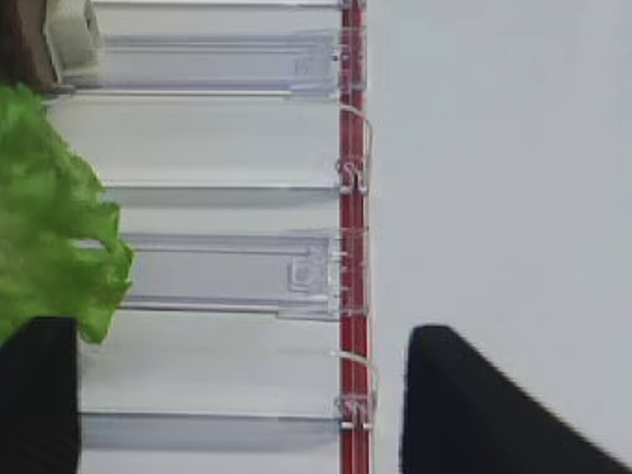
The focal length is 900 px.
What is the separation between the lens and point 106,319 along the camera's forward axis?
0.325 m

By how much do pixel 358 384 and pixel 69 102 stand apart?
0.196 meters

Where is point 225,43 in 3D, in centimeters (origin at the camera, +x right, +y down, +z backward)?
(-4.6, -9.8, -44.8)

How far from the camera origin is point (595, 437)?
1.121ft

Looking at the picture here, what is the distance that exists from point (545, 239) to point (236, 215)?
0.429ft

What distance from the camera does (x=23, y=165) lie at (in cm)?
30.2

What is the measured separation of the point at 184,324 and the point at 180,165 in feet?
0.265

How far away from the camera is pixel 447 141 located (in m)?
0.415

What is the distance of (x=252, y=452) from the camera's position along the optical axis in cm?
33.6

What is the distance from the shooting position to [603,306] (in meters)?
0.371

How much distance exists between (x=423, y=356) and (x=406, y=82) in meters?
0.337

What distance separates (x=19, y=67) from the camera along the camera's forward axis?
0.383 m

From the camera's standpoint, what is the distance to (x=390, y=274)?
37.7 cm

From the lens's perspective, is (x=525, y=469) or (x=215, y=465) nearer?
(x=525, y=469)

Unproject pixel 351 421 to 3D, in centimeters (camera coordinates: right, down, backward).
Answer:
(1.3, 6.8, -34.2)

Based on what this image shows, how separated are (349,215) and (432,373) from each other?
0.286 meters

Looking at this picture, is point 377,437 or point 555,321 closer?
point 377,437

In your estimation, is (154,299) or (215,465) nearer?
(215,465)

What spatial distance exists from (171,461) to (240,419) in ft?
0.096

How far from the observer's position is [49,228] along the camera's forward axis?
30.9 cm

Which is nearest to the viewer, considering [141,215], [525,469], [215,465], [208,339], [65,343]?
[525,469]

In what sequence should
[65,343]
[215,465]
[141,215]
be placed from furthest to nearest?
[141,215]
[215,465]
[65,343]

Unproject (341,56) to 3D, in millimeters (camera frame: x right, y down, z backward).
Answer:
(13, -89, -444)
